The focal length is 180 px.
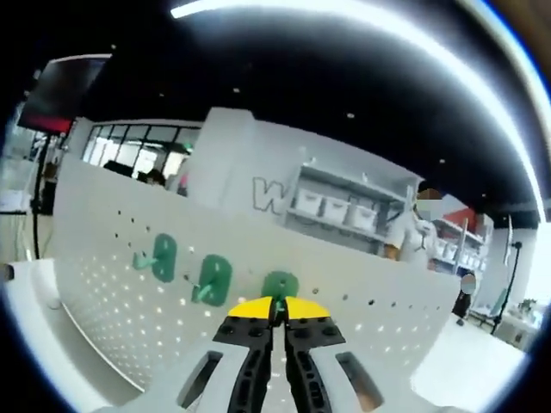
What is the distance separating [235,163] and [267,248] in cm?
268.2

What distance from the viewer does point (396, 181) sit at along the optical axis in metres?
2.576

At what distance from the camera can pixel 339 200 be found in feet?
6.640

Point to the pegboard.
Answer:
(111, 285)

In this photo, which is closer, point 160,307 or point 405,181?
point 160,307

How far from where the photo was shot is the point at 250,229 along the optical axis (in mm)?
131

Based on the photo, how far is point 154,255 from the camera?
0.133 metres

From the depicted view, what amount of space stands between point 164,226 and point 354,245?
8.355 ft

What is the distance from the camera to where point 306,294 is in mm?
127

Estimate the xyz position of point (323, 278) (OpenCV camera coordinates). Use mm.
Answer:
(33, 49, 127)

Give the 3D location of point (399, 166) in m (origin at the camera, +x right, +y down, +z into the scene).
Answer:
(2.126, -0.817, 2.646)

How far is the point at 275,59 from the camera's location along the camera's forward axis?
1589 mm

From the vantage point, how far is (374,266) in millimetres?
127

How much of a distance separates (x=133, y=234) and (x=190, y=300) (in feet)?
0.282

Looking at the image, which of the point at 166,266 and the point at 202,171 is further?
the point at 202,171

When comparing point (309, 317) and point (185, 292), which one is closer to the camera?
point (309, 317)

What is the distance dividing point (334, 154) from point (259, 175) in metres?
1.203

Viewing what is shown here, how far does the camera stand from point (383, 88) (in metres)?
1.488
